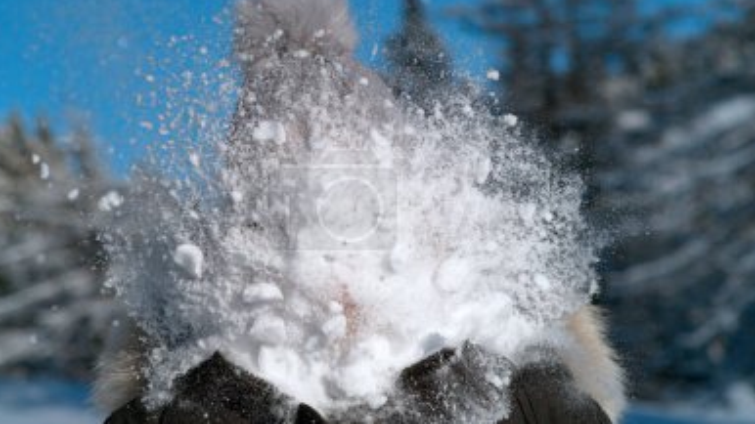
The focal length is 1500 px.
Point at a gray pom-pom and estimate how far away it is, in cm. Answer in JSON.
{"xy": [294, 20], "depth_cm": 158.4}
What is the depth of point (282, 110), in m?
1.500
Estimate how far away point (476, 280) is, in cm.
150.0
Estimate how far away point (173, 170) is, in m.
1.501
